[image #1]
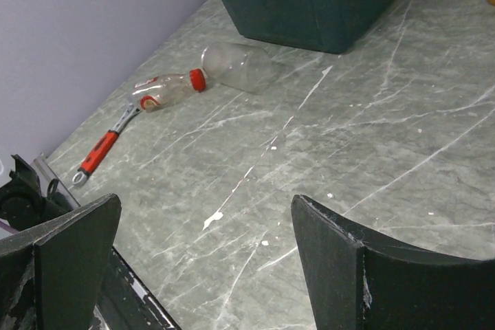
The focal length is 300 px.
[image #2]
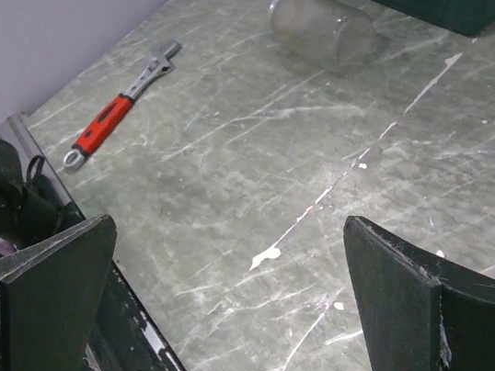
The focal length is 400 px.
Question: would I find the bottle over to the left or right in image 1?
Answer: left

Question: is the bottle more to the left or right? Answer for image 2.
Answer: right

